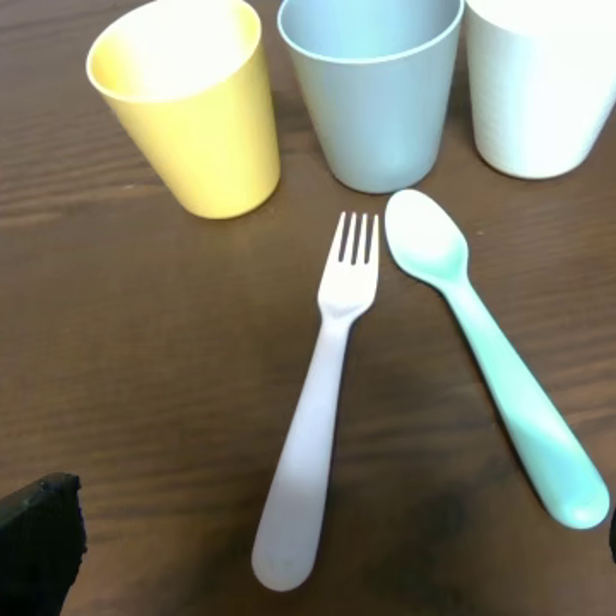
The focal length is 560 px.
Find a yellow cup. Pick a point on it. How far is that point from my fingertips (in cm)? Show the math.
Where the fingertips would meet: at (334, 505), depth: about 9.5 cm
Yellow cup: at (177, 65), depth: about 26.7 cm
Forward = object depth - fingertip depth = 26.7 - 9.5 = 17.2 cm
Right of the fingertips: about -7.8 cm
Down from the fingertips: about -15.1 cm
Total distance = sqrt(forward^2 + right^2 + down^2) = sqrt(17.2^2 + (-7.8)^2 + (-15.1)^2) = 24.2 cm
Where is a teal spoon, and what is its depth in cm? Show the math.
Pixel: (428, 245)
Edges: (396, 194), (596, 523)
Span in the image = sqrt((596 - 396)^2 + (523 - 194)^2) = 385 px
Real span: about 16.4 cm
Depth = focal length * real span / span in the image = 560 * 16.4 / 385 = 23.9 cm
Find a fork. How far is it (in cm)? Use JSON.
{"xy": [288, 536], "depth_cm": 19.5}
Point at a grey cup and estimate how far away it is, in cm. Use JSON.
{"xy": [390, 117], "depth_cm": 23.6}
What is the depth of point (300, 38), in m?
0.25
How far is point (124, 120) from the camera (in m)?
0.23
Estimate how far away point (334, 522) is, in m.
0.20
